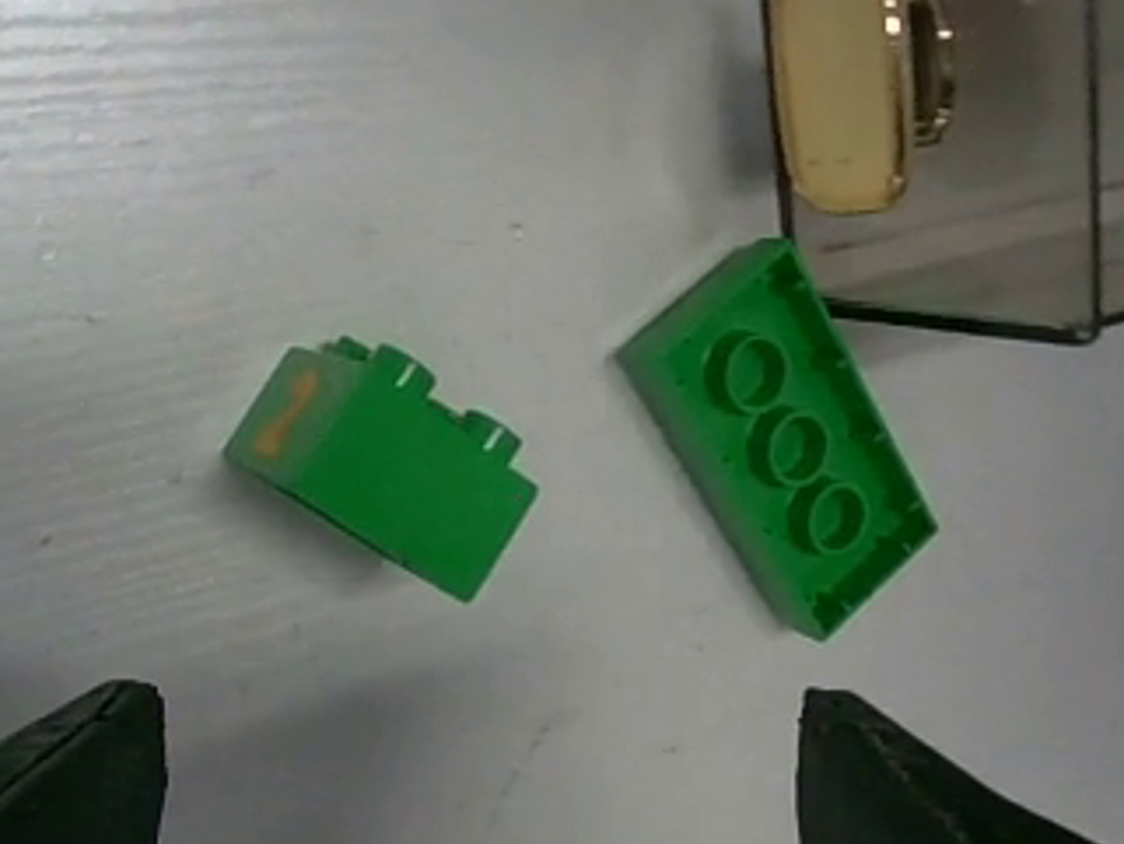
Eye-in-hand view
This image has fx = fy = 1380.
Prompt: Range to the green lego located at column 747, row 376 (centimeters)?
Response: 23.1 cm

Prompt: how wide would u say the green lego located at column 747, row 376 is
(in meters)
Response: 0.034 m

